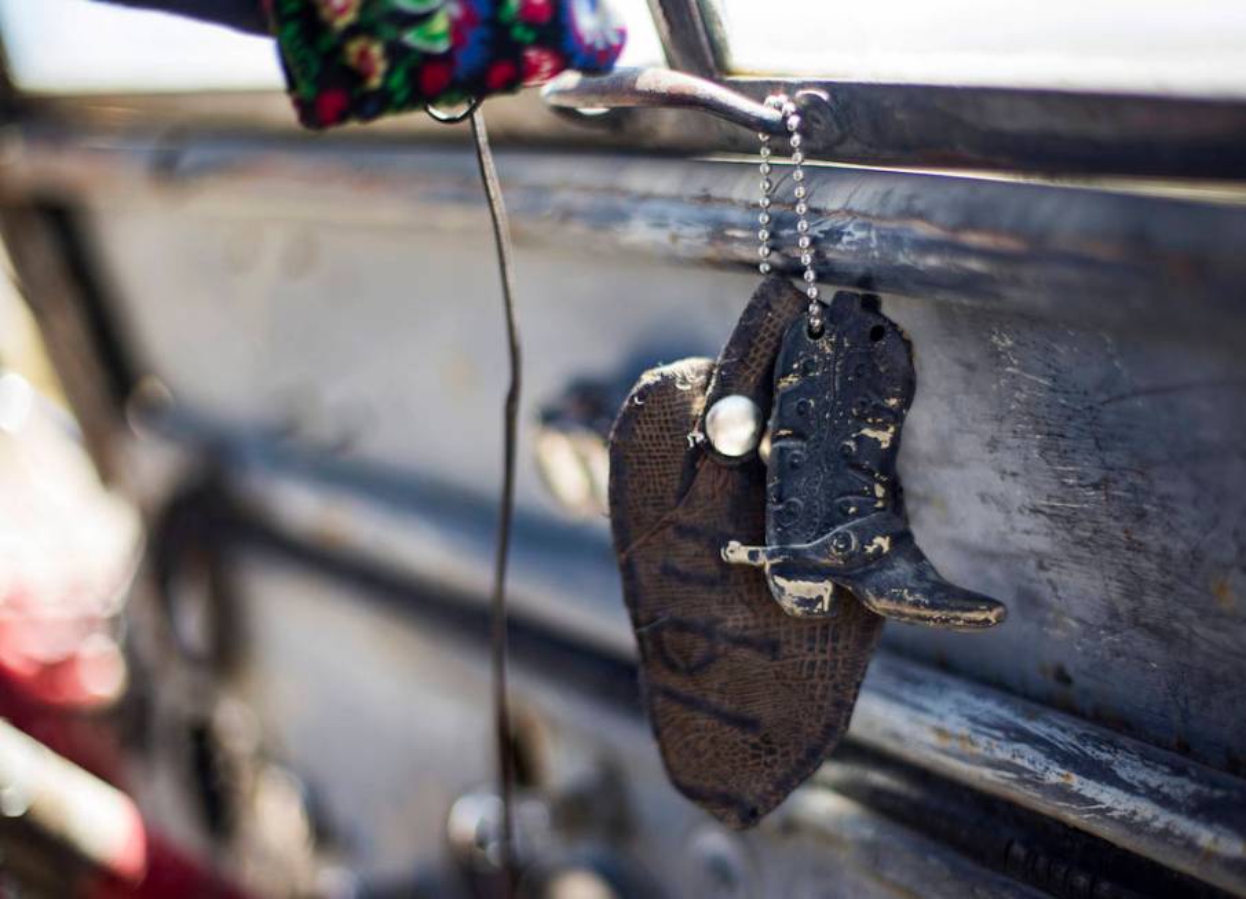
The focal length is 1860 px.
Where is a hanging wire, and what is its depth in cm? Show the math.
Pixel: (507, 496)
Edge pixels: (474, 105), (507, 898)
Size in the image = sqrt((507 - 474)^2 + (898 - 105)^2) = 794 px
Actual size: about 20.6 cm
Depth = focal length * actual size / size in the image = 1860 * 20.6 / 794 = 48.3 cm
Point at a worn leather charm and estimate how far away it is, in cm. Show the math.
Pixel: (713, 607)
Edge pixels: (689, 360), (755, 822)
Size in the image = sqrt((755 - 689)^2 + (822 - 360)^2) = 467 px
Actual size: about 10.3 cm
Depth = focal length * actual size / size in the image = 1860 * 10.3 / 467 = 41.0 cm
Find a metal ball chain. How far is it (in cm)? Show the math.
Pixel: (801, 207)
Edge pixels: (774, 97), (812, 333)
Size in the image = sqrt((812 - 774)^2 + (333 - 97)^2) = 239 px
Actual size: about 5.2 cm
Depth = focal length * actual size / size in the image = 1860 * 5.2 / 239 = 40.5 cm
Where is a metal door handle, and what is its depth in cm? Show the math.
Pixel: (660, 95)
Edge pixels: (547, 84), (811, 92)
Size in the image = sqrt((811 - 547)^2 + (92 - 84)^2) = 264 px
Actual size: about 5.7 cm
Depth = focal length * actual size / size in the image = 1860 * 5.7 / 264 = 40.2 cm
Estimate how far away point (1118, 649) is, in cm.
42.3
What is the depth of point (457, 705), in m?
0.647
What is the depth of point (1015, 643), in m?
0.447
